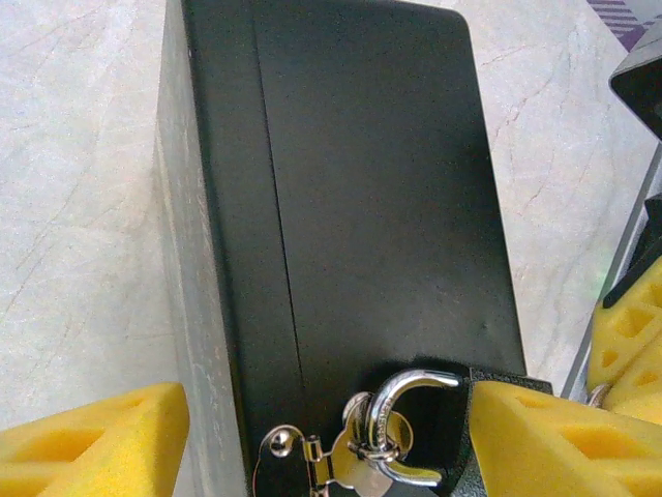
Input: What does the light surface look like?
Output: It is pale and marble-like, with thin brownish veins running across it.
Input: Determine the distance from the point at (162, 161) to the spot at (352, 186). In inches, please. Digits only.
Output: 6.1
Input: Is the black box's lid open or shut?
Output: shut
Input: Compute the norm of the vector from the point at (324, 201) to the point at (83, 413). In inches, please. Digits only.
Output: 2.6
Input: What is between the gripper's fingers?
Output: a padlock
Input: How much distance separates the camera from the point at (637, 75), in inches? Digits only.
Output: 5.2
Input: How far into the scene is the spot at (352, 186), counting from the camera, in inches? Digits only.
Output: 4.1
